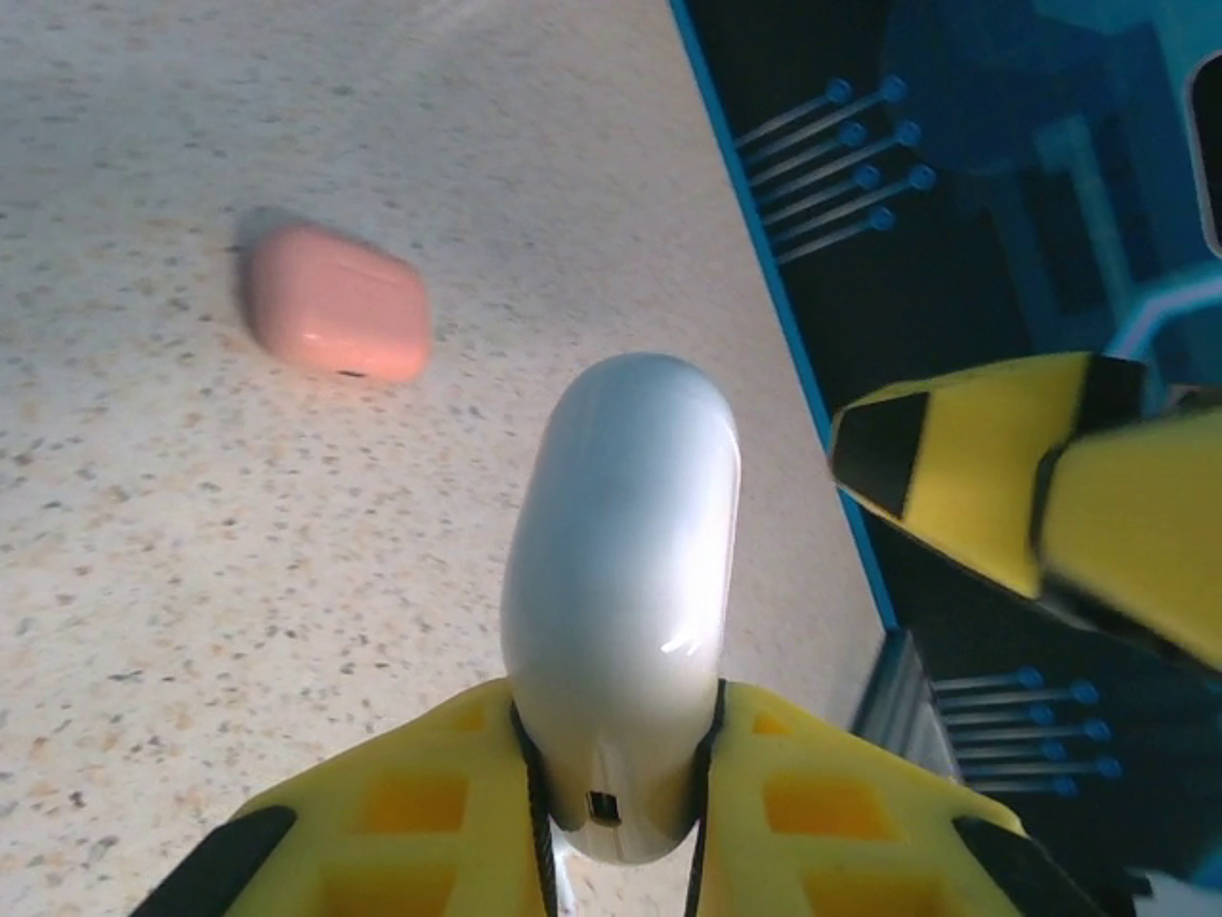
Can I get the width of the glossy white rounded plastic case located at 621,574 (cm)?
2.0 cm
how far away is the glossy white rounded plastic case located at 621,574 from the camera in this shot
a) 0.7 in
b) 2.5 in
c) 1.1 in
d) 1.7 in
b
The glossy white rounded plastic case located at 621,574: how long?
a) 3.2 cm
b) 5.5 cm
b
